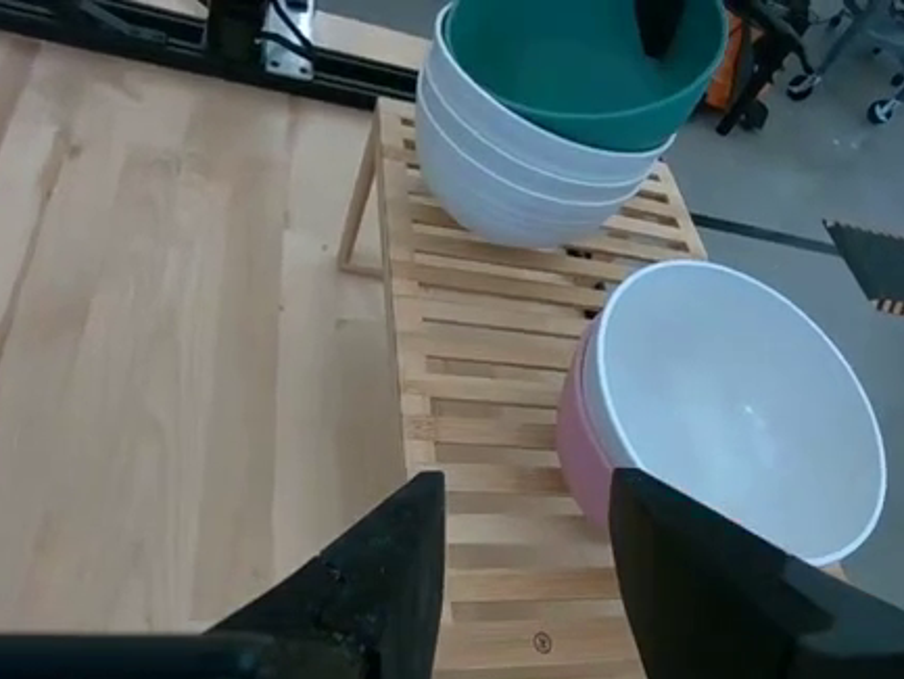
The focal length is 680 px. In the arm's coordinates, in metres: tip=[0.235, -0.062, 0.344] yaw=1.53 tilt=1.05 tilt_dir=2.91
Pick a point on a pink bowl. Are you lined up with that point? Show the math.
Pink bowl: at (593, 452)
Spot straight below the gripper: below the image
Error right in the image ≈ 0.087 m
Error up in the image ≈ 0.096 m
Image right, in the arm's axes = (cos(yaw), sin(yaw)) = (cos(1.53), sin(1.53)) = (0.041, 0.999)
Image up, in the arm's axes = (-sin(yaw), cos(yaw)) = (-0.999, 0.041)
Move = error right × image right + error up × image up = 0.087 × (0.041, 0.999) + 0.096 × (-0.999, 0.041) = (-0.092, 0.091) m
Target = tip + move = (0.235, -0.062) + (-0.092, 0.091) = (0.143, 0.029) m
Distance to move = √((-0.092)² + 0.091²) = 0.129 m
Lined up (within 0.02 m)? 0.129 ≥ 0.02, so no
